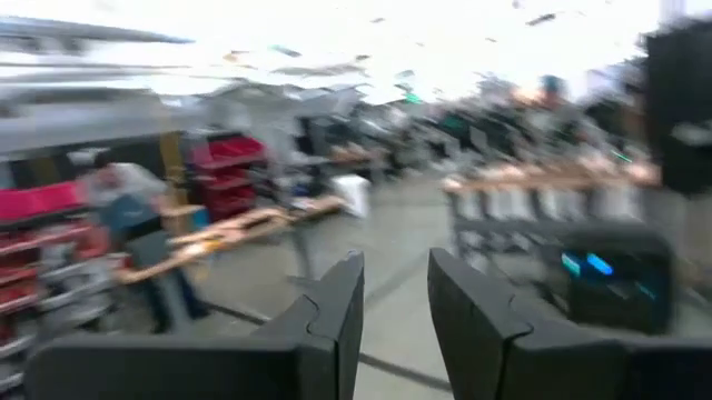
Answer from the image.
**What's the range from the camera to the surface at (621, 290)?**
6.2 ft

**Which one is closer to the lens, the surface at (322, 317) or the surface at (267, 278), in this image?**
the surface at (322, 317)

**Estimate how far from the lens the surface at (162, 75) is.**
16.1 ft

